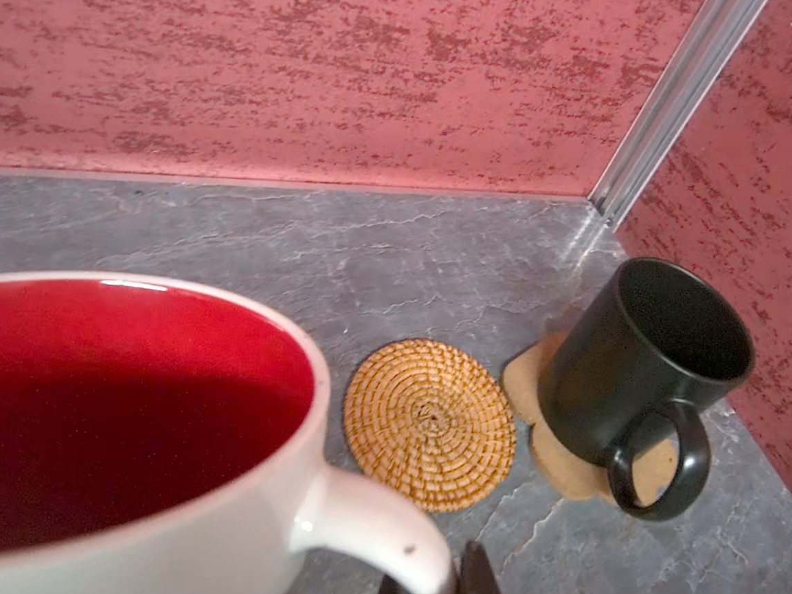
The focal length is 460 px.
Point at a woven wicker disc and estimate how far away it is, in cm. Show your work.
Pixel: (429, 421)
Opposite edges: (354, 375), (508, 470)
Size in the image = √((508 − 354)² + (470 − 375)²) = 181 px
Physical size ≈ 10.8 cm
Depth = focal length × physical size ÷ size in the image = 460 × 10.8 ÷ 181 = 27.4 cm
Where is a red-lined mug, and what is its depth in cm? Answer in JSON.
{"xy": [62, 556], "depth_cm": 5.1}
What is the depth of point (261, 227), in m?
0.352
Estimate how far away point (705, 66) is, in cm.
43.0
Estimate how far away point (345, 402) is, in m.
0.276
